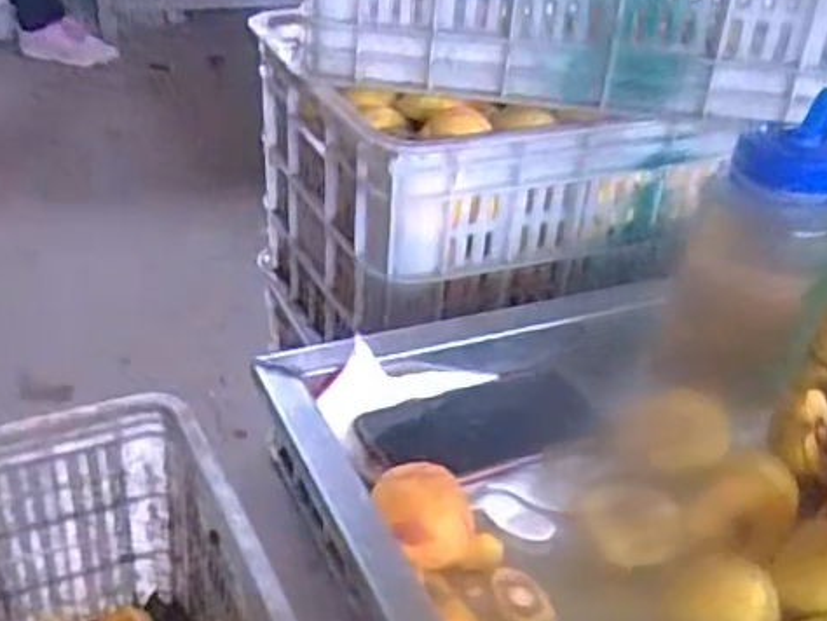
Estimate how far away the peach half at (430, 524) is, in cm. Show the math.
Edge pixels: (390, 468), (455, 567)
Physical span: about 6.6 cm
Span in pixels = sqrt((455 - 390)^2 + (567 - 468)^2) = 118 px
Focal length: about 970 px
Depth = focal length * physical span / span in pixels = 970 * 6.6 / 118 = 54.3 cm
